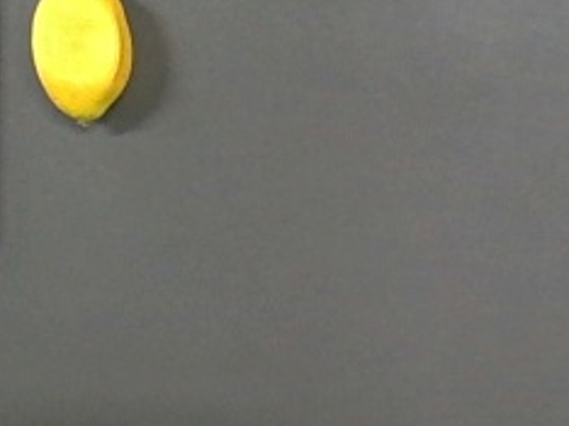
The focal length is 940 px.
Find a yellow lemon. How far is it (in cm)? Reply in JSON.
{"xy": [83, 49], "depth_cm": 56.1}
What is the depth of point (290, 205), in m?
0.614
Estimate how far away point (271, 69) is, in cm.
60.5
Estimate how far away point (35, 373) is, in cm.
62.2
